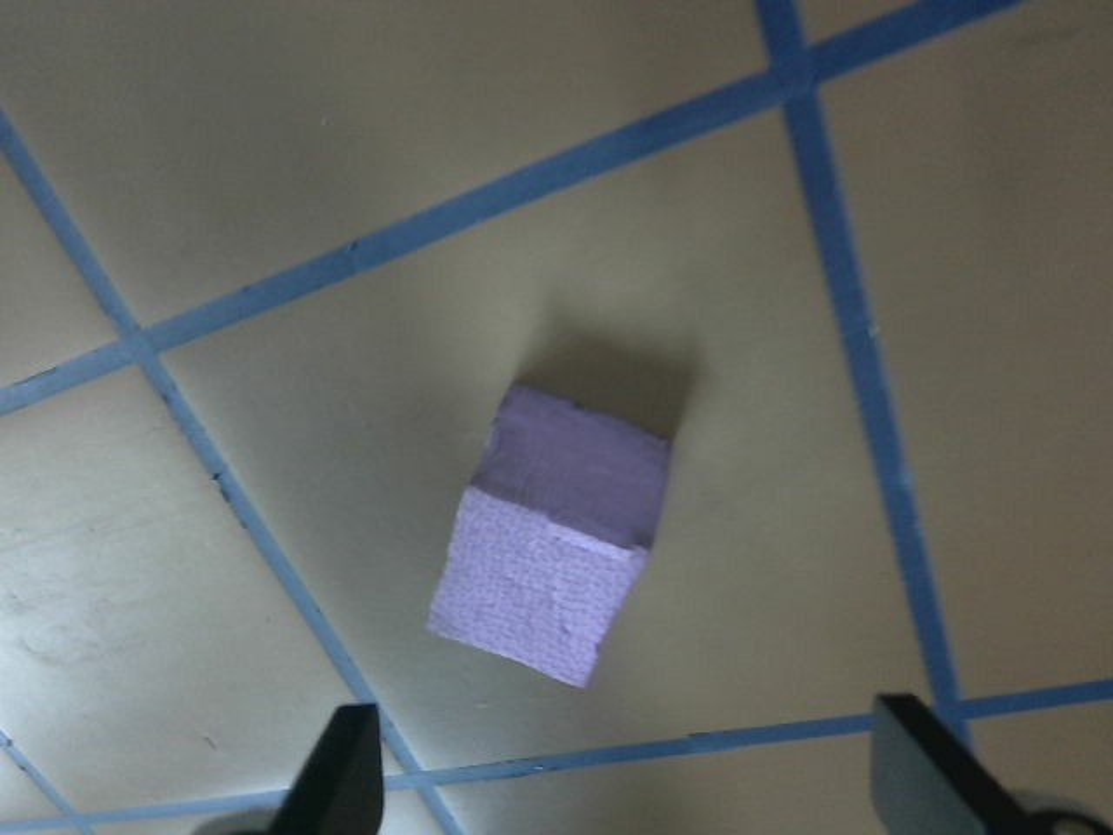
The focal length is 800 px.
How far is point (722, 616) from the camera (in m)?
0.30
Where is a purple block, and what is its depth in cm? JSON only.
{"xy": [559, 514], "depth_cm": 22.1}
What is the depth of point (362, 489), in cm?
30.0
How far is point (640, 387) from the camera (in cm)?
26.0
